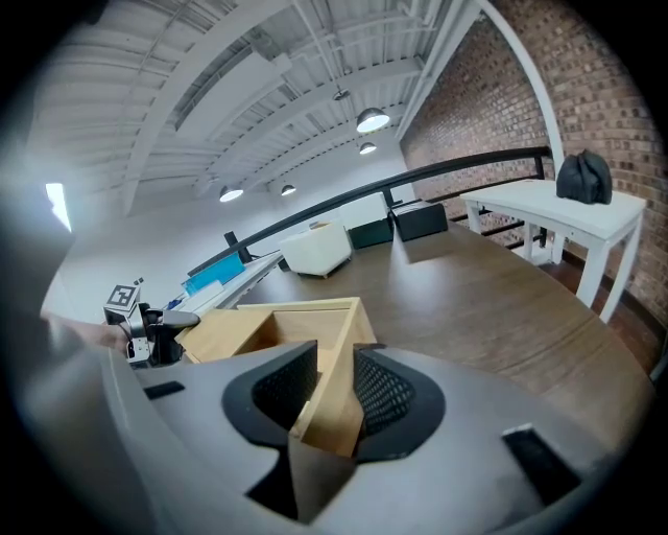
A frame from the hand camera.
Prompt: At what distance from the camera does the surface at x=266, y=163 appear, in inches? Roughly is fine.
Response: 176 in.

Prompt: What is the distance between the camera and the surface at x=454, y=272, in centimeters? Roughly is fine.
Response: 25 cm.

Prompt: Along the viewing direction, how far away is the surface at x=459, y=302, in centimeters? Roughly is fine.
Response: 19 cm.

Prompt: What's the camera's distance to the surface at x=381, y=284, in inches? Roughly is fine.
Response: 12 in.

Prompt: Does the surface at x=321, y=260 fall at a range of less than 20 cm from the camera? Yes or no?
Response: No.

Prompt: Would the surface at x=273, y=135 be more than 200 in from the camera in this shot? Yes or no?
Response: No.

